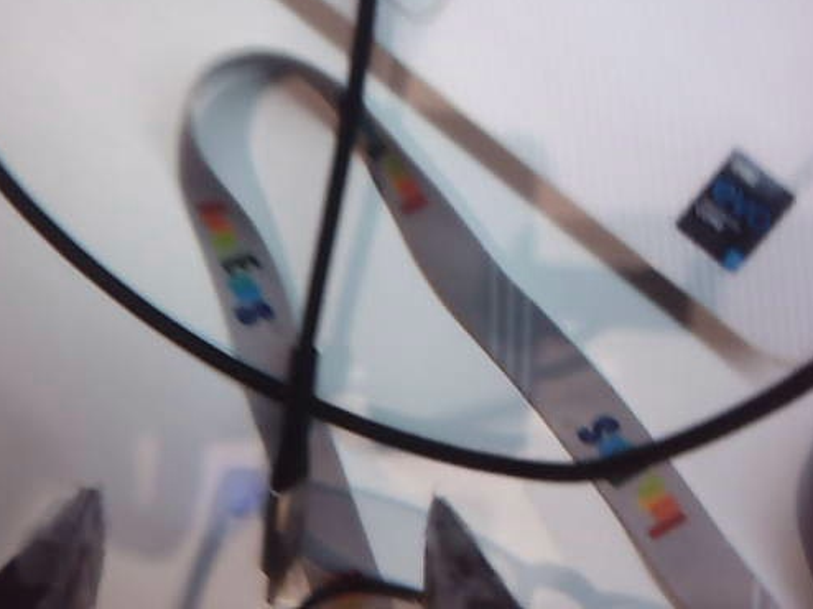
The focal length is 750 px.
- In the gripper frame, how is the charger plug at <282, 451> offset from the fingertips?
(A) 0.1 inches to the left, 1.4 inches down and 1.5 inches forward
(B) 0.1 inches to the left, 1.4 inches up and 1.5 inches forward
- (A)
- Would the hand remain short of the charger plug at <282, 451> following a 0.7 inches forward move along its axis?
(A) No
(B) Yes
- (B)
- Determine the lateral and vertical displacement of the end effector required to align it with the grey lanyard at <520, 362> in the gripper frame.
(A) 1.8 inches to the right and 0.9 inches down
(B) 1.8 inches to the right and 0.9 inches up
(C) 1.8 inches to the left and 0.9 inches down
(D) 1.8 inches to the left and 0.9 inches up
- (A)
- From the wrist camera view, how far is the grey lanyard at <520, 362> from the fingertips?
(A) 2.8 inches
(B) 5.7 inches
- (A)
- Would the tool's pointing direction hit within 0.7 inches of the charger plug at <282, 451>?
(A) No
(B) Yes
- (A)
